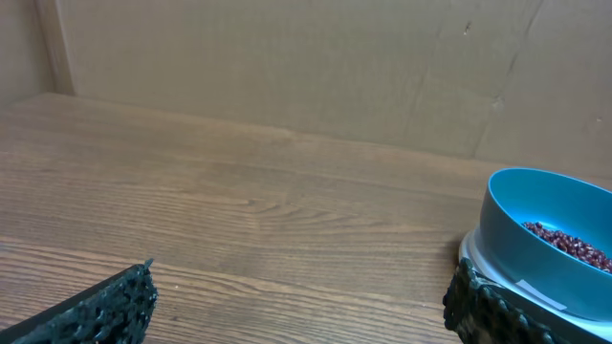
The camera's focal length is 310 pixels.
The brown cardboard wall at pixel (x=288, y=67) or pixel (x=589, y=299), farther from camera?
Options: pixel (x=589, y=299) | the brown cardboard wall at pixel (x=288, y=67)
the brown cardboard wall at pixel (x=288, y=67)
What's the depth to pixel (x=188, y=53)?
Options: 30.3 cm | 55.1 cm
55.1 cm
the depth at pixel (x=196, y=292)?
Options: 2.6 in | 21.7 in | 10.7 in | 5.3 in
10.7 in
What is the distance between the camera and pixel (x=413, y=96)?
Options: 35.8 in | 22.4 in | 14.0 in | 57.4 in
22.4 in
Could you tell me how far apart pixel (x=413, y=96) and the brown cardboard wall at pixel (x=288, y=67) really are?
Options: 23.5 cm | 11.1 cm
23.5 cm
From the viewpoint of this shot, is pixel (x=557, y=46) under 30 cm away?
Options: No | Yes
No
